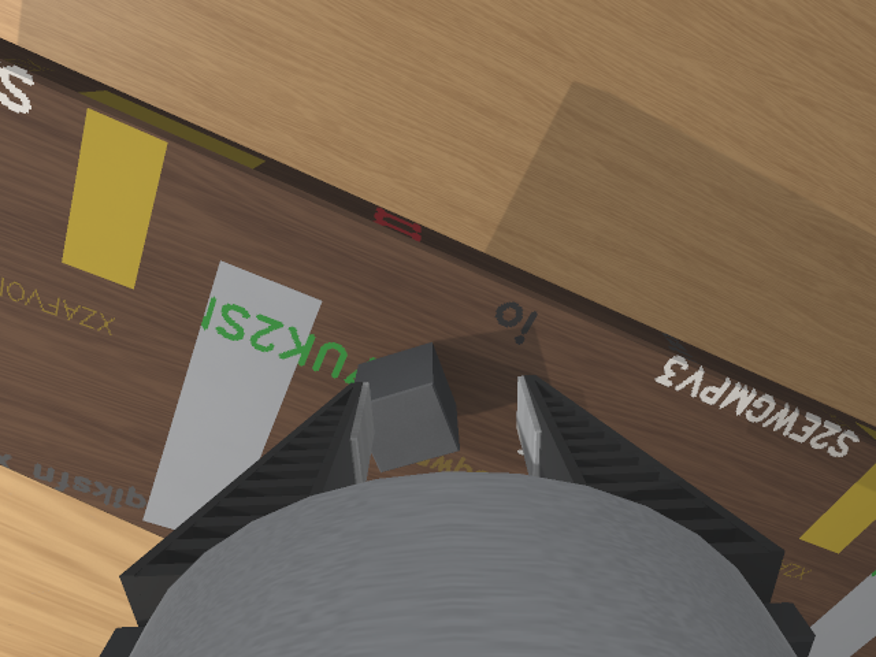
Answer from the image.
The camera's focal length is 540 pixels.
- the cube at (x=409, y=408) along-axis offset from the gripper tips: 4.7 centimeters
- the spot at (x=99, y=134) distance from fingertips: 15.5 centimeters
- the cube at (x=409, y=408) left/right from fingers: Left by 1.2 centimeters
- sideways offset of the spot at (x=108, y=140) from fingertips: Left by 11.7 centimeters
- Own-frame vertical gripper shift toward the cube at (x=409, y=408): Down
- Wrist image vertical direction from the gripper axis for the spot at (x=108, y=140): Up
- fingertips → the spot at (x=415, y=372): 6.2 centimeters
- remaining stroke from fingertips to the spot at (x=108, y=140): 7.6 centimeters
